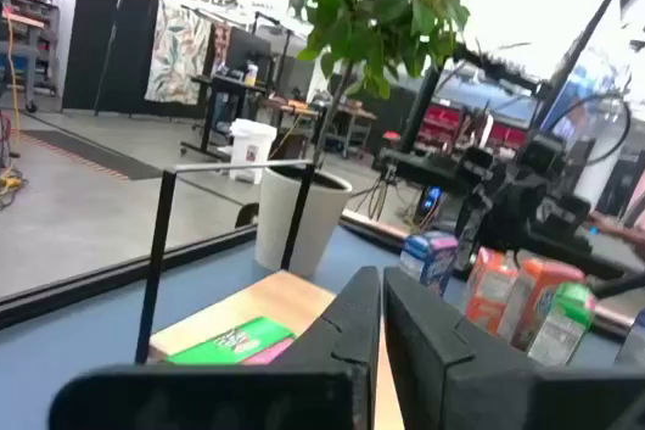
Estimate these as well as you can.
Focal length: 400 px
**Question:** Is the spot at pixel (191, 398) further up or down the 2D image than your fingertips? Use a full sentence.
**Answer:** In the 2D image, the spot at pixel (191, 398) appears further down.

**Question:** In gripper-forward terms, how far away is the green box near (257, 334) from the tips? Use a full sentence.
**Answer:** The axial distance from the jaws to the green box near (257, 334) is 18.8 cm.

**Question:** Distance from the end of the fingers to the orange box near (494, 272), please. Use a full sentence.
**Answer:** The distance separating the orange box near (494, 272) from the fingertips is 38.7 cm.

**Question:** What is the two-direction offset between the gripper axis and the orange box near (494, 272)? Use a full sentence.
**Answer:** The in-plane displacement from the gripper axis to the orange box near (494, 272) amounts to 16.2 cm to the right and 16.4 cm down.

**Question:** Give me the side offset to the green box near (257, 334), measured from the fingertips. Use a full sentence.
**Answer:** Relative to the jaws, the side-to-side position of the green box near (257, 334) is 8.7 cm to the left.

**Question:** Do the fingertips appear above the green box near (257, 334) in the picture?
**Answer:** Yes.

